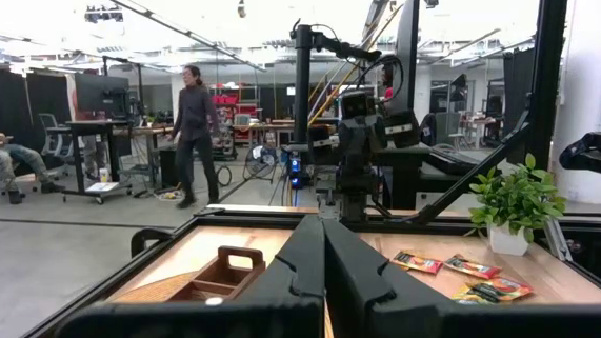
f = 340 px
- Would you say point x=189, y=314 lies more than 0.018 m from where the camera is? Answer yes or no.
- yes
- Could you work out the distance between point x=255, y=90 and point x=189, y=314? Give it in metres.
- 4.87 m
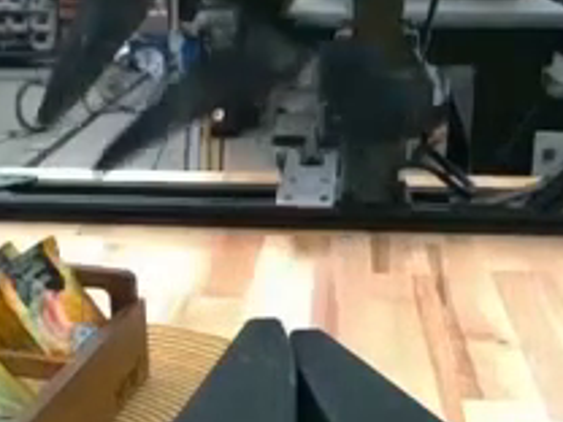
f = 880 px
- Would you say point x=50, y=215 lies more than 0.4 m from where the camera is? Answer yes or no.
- yes
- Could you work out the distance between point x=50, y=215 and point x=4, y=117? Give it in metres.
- 3.64 m
